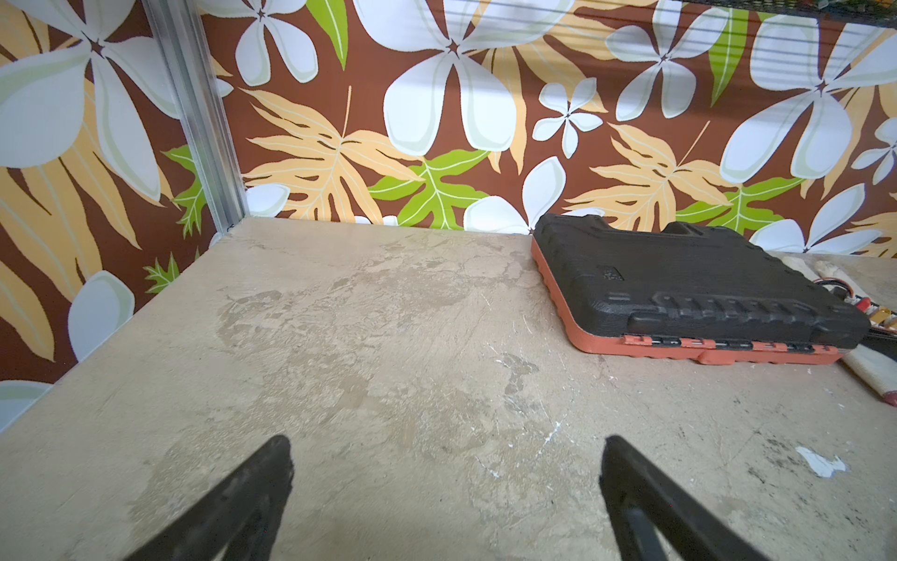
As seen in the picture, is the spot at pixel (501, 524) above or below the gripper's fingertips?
Below.
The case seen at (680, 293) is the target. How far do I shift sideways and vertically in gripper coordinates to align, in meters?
0.21 meters right, then 0.05 meters down.
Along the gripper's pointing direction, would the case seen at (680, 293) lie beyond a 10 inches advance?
No.
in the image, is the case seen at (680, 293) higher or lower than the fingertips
Higher.
